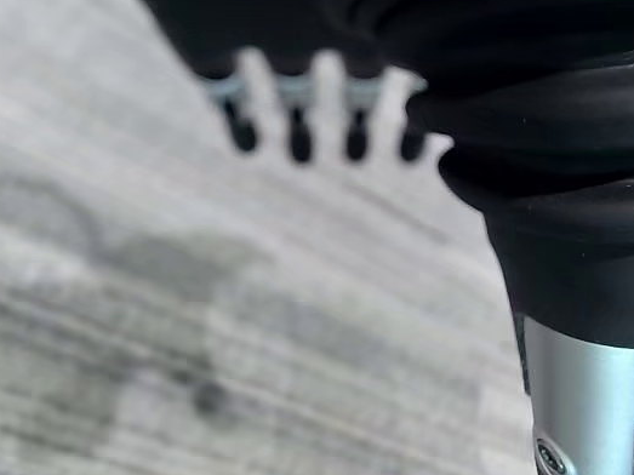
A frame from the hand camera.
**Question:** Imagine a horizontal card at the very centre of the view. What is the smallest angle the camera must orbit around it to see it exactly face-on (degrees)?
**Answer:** ~34°

